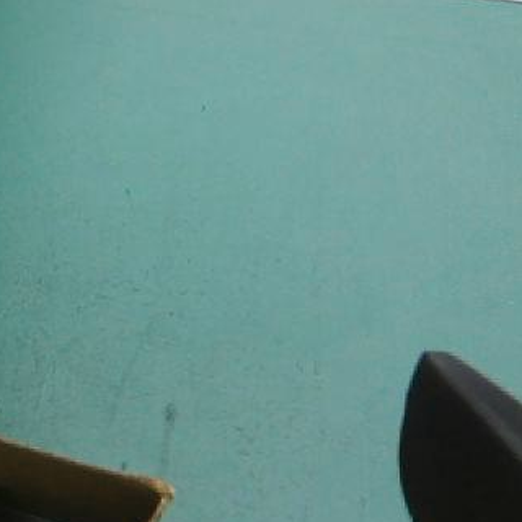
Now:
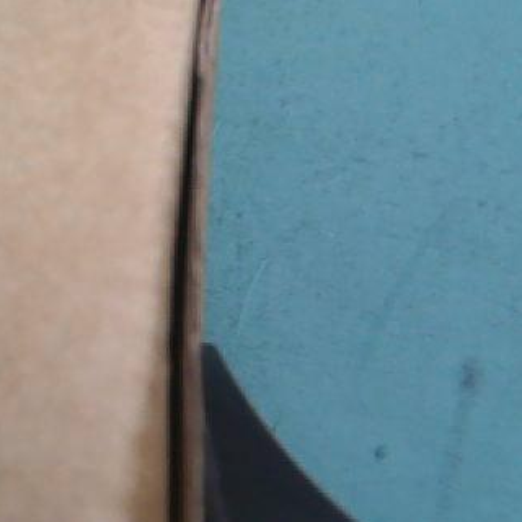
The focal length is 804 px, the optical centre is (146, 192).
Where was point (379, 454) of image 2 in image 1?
[124, 466]
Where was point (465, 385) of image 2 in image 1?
[168, 419]
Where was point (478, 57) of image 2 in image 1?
[164, 228]
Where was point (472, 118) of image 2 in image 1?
[163, 264]
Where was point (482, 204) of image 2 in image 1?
[171, 314]
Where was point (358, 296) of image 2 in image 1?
[106, 377]
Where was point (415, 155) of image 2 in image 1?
[133, 290]
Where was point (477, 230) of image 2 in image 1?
[169, 330]
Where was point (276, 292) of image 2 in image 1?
[59, 383]
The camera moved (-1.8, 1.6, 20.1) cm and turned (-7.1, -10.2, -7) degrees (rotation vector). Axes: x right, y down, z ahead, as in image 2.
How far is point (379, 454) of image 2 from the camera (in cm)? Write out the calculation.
In image 1: (124, 466)
Lens distortion: small
Without the rotation = (124, 466) rotated by (7.1, 10.2, 7) degrees = (240, 364)
Disparity in x = 240 − 379 = -139 px
Pixels from centre = 240 − 146 = 94 px
Depth = (focal length × move right − pixels from centre × move ahead) / disparity = (804 × (-1.8) − 94 × 20.1) / (-139) = (-1447.2 − 1889.4) / (-139) = -3336.6 / (-139) = 24.0 cm
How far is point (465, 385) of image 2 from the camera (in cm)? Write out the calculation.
In image 1: (168, 419)
Lens distortion: small
Without the rotation = (168, 419) rotated by (7.1, 10.2, 7) degrees = (289, 327)
Disparity in x = 289 − 465 = -176 px
Pixels from centre = 289 − 146 = 143 px
Depth = (focal length × move right − pixels from centre × move ahead) / disparity = (804 × (-1.8) − 143 × 20.1) / (-176) = (-1447.2 − 2874.3) / (-176) = -4321.5 / (-176) = 24.6 cm
